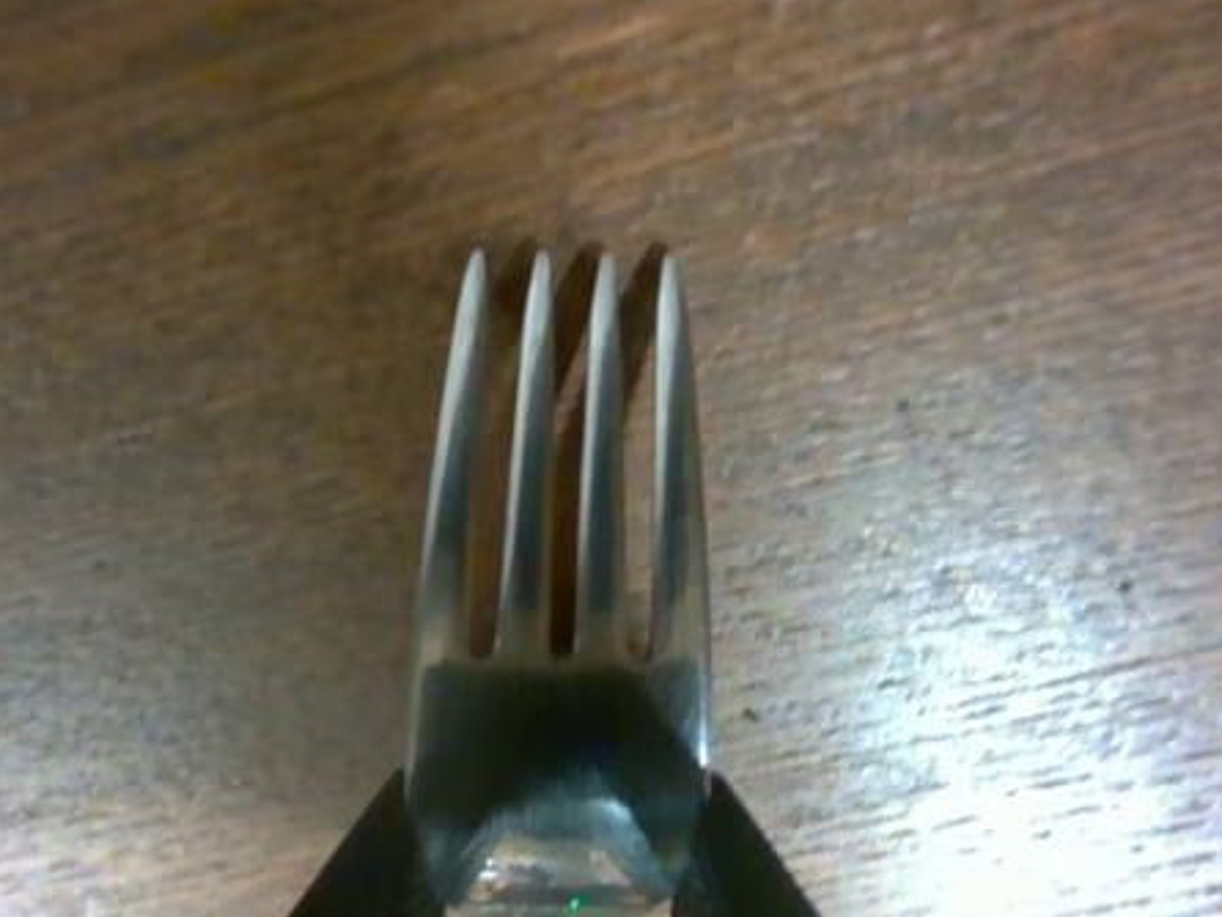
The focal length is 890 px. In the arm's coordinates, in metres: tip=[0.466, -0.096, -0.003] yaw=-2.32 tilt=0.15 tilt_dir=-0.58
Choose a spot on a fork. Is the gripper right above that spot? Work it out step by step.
Fork: at (561, 734)
Spot straight below the gripper: (548, 795)
Error right in the picture ≈ 0.001 m
Error up in the picture ≈ 0.018 m
Picture right, in the arm's axes = (cos(yaw), sin(yaw)) = (cos(-2.32), sin(-2.32)) = (-0.681, -0.732)
Picture up, in the arm's axes = (-sin(yaw), cos(yaw)) = (0.732, -0.681)
Move = error right × picture right + error up × picture up = 0.001 × (-0.681, -0.732) + 0.018 × (0.732, -0.681) = (0.012, -0.013) m
Target = tip + move = (0.466, -0.096) + (0.012, -0.013) = (0.478, -0.109) m
Length of the move = √(0.012² + (-0.013)²) = 0.018 m
Lined up (within 0.02 m)? 0.018 < 0.02, so yes
